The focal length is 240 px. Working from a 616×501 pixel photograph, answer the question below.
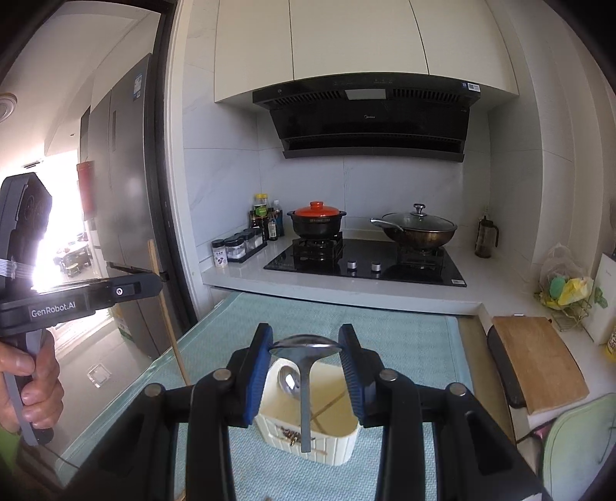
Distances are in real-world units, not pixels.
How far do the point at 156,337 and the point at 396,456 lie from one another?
61.00 inches

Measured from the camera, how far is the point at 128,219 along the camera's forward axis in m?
0.910

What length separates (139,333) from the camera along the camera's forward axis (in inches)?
53.14

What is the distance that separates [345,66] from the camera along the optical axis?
0.604 meters

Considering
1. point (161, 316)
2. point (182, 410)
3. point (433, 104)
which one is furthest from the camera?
point (161, 316)

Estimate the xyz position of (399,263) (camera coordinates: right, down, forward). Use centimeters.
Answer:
(36.8, -1.4, 86.2)

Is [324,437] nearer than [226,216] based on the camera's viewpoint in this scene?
Yes

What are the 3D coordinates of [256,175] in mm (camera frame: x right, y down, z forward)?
(-265, -511, 1233)

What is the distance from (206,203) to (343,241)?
26.34 inches

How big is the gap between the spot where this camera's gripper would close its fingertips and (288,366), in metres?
0.288

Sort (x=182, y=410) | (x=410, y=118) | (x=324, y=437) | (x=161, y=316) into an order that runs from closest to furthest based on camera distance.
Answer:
1. (x=182, y=410)
2. (x=324, y=437)
3. (x=410, y=118)
4. (x=161, y=316)

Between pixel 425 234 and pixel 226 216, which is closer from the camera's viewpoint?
pixel 425 234

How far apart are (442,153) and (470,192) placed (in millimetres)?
263

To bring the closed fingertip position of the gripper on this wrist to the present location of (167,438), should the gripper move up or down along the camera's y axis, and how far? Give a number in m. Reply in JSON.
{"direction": "down", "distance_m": 0.021}

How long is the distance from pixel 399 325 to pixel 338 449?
43.7 centimetres

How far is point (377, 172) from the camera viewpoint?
1073 mm

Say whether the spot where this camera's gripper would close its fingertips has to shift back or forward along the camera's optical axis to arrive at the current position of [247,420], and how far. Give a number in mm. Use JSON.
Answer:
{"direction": "back", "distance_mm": 63}

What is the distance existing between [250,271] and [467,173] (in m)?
1.122

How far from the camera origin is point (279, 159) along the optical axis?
1206mm

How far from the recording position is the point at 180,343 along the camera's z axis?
59.3cm

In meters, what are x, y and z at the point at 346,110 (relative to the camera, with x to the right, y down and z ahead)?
(0.180, -0.660, 0.833)

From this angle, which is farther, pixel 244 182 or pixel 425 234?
pixel 244 182

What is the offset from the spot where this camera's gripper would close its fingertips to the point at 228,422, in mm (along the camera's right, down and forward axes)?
(-27, 17, -64)

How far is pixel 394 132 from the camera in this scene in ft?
2.802

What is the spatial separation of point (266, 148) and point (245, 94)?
42.7cm

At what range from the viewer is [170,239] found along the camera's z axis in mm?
809

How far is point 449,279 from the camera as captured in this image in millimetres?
716
